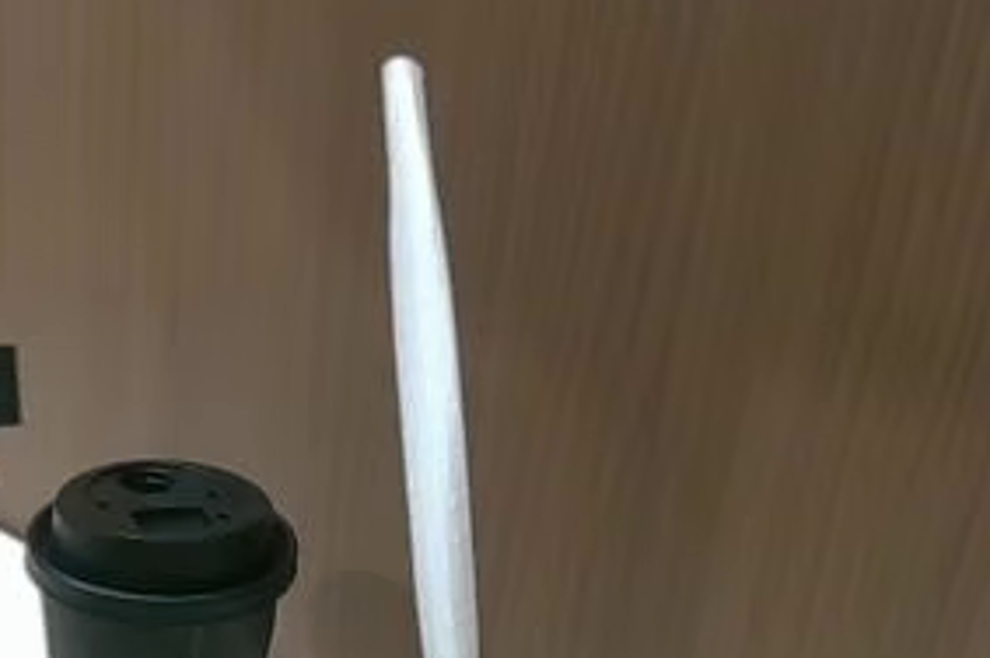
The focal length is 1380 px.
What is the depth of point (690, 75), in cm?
39.3
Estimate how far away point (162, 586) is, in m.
0.42
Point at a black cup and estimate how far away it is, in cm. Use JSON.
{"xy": [166, 561], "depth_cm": 42.4}
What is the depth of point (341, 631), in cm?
53.6
